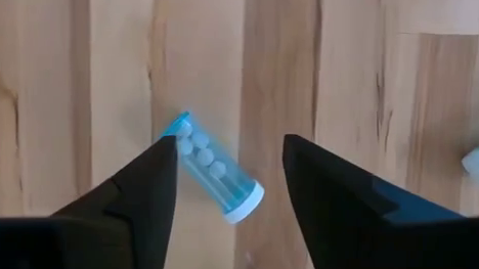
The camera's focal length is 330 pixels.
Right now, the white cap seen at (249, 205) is 87 millimetres from the gripper tips.
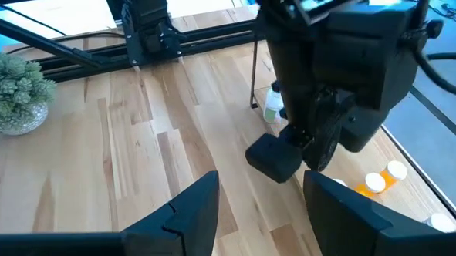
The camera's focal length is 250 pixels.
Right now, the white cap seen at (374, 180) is 282 millimetres from the gripper tips.
